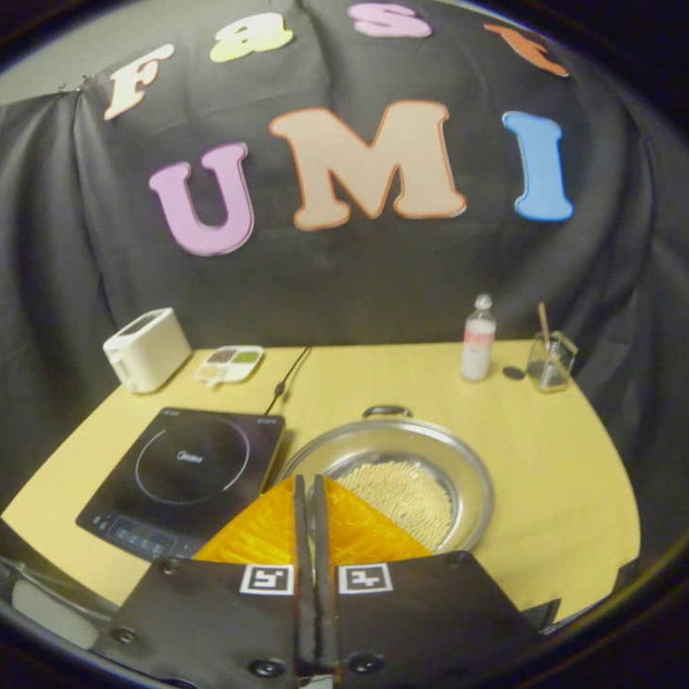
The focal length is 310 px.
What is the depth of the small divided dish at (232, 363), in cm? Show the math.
True size ≈ 15.9 cm
Edge pixels: (199, 368), (262, 360)
Apparent size = √((262 - 199)² + (368 - 360)²) = 64 px
Depth = focal length · true size / apparent size = 310 · 15.9 / 64 = 77.0 cm
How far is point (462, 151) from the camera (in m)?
0.437
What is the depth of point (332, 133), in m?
0.478
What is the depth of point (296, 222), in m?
0.609
